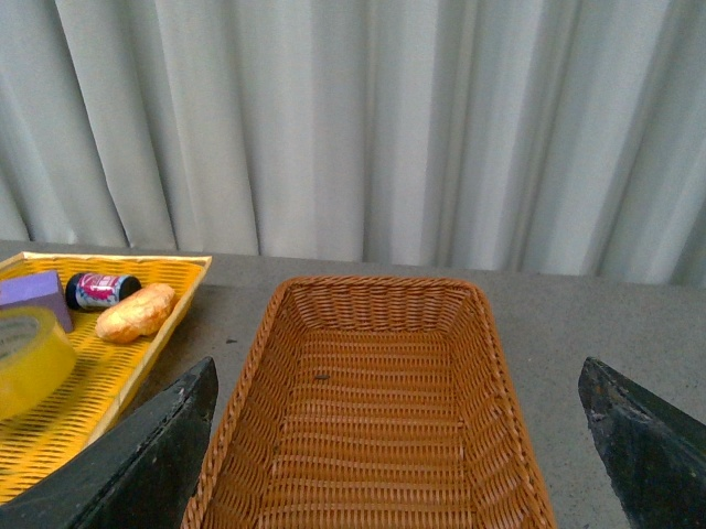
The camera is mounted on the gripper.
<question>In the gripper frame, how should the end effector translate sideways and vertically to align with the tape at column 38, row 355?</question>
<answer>0.30 m left / 0.20 m down</answer>
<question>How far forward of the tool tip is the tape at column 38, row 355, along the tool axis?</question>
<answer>0.24 m</answer>
